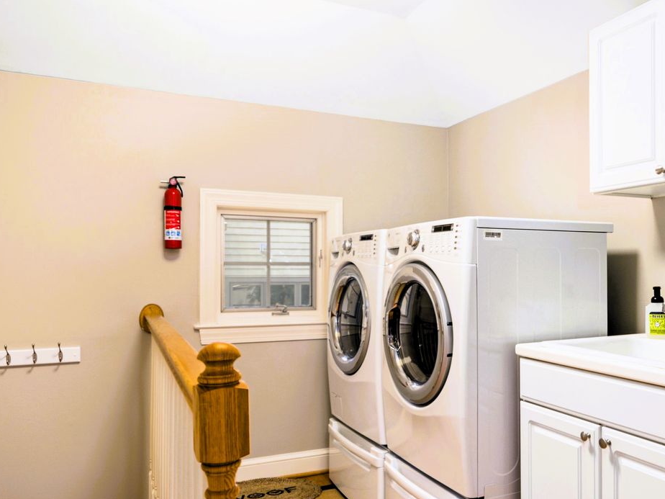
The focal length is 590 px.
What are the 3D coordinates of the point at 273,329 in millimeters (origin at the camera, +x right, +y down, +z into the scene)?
(-300, 447, 3359)

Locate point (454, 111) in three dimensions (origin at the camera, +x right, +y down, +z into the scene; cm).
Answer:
(78, -85, 360)

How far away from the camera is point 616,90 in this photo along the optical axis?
77.1 inches

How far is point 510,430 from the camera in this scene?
2.09 m

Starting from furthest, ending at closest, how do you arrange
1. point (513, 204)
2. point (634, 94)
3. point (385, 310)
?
1. point (513, 204)
2. point (385, 310)
3. point (634, 94)

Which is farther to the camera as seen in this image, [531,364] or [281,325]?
[281,325]

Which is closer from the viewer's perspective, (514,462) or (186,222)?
(514,462)

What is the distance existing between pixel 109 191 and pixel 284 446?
5.31 feet

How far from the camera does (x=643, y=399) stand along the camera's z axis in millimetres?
1482

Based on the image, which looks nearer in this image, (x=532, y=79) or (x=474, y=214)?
(x=532, y=79)

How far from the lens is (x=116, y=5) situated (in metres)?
2.86

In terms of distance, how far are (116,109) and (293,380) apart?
167 centimetres

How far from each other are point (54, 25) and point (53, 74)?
25 centimetres

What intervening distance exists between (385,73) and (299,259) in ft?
3.89

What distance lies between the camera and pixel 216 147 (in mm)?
3308

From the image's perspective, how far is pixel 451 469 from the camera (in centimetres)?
210

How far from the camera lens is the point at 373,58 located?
3.32 m

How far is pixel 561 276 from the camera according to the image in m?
2.15

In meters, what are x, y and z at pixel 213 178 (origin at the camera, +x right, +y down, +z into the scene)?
(-0.60, -0.37, 3.29)

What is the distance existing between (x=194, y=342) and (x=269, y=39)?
1.62 m

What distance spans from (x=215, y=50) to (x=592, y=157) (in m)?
1.96

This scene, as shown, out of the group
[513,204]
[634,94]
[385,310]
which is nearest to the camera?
[634,94]

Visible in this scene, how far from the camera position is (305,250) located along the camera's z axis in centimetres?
354
